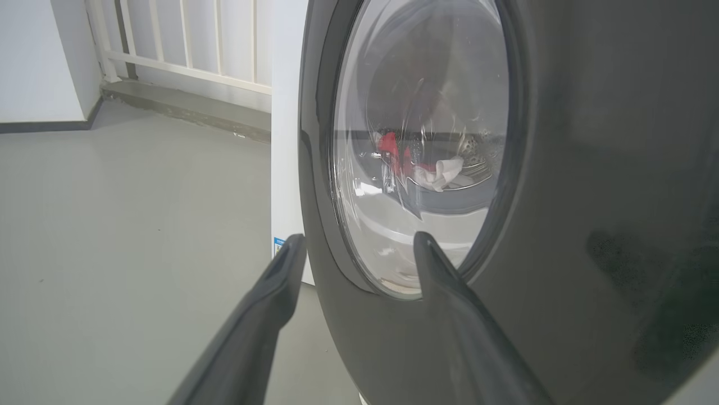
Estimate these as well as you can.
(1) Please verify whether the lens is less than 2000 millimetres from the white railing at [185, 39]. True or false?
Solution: true
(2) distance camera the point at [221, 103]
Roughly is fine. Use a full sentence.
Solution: The photo places the point at [221, 103] at a depth of 1309 millimetres.
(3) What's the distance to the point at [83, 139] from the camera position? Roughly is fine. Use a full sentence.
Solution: The distance between the lens and the point at [83, 139] is 1091 millimetres.
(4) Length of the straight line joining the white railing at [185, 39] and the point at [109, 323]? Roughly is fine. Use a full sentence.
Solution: The distance from the white railing at [185, 39] to the point at [109, 323] is 1105 millimetres.
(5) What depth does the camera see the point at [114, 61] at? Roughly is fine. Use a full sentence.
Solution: The z-distance from the camera to the point at [114, 61] is 1229 millimetres.
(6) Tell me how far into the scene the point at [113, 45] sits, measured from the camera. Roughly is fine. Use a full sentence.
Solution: Relative to the camera, the point at [113, 45] sits at a depth of 1182 millimetres.
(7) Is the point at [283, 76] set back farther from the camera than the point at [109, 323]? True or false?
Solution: false
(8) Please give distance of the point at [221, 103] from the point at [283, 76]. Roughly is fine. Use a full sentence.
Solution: The distance separating the point at [221, 103] and the point at [283, 76] is roughly 1084 millimetres.
